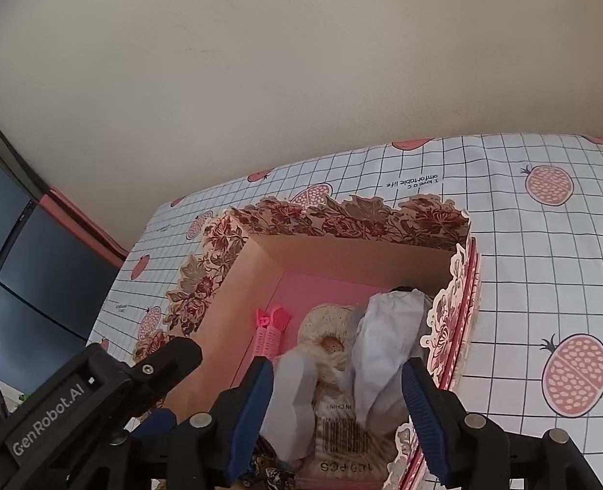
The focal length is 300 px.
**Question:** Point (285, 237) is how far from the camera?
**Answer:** 287 mm.

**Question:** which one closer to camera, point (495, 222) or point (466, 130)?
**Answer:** Point (495, 222).

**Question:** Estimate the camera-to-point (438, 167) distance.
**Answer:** 345 mm.

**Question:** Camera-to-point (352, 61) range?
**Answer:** 390 mm.

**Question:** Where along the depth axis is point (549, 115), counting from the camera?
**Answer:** 307 mm.

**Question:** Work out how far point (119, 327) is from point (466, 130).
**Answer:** 739 mm.

